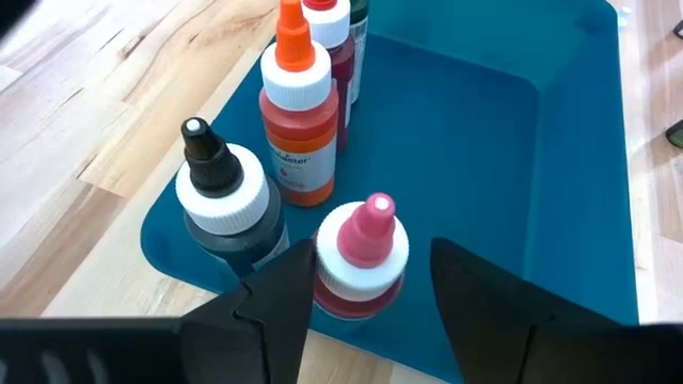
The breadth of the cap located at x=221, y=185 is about 1.1 inches.
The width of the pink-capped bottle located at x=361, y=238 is 1.0 inches.
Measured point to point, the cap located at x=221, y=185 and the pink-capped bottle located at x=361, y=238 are 1.7 inches apart.
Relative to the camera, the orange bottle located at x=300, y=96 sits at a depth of 5.2 inches.
